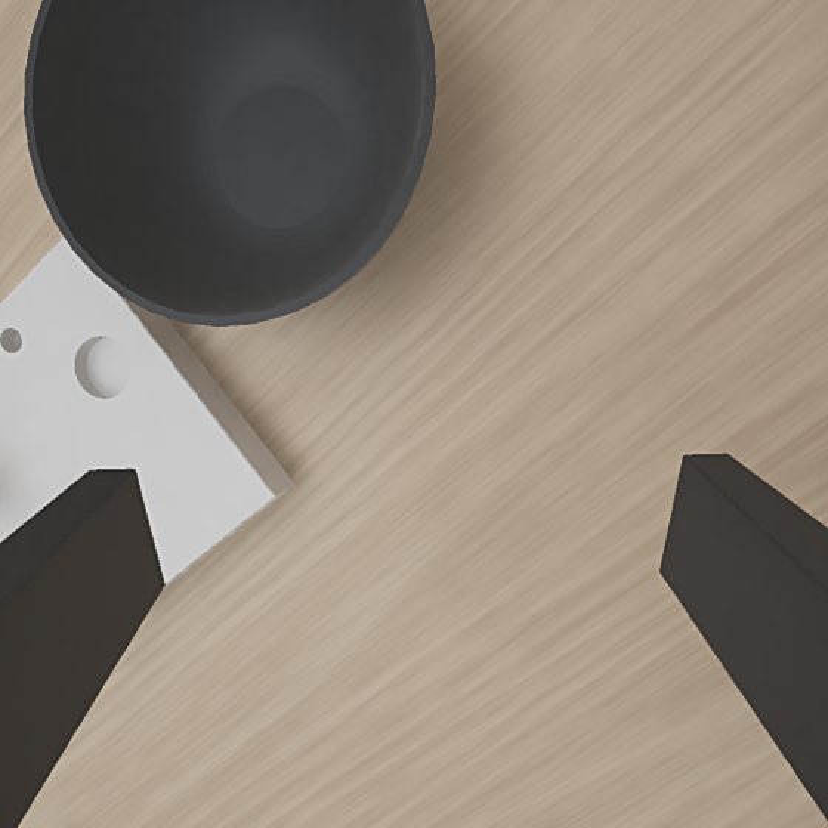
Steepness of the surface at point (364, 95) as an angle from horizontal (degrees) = 38°
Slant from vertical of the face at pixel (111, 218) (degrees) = 23°
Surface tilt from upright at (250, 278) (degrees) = 42°
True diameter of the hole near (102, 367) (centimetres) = 2.4 cm
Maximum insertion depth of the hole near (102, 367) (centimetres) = 0.6 cm
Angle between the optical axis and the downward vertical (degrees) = 11°
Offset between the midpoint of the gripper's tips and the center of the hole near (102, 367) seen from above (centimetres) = 13.7 cm
